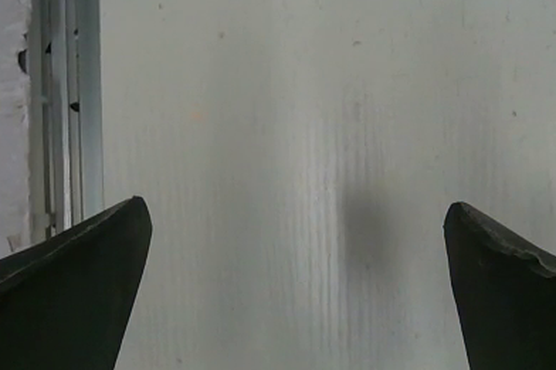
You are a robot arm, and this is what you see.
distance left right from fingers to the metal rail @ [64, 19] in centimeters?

Left: 13.0 cm.

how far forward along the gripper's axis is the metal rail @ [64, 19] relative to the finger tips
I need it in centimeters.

About 15.7 cm.

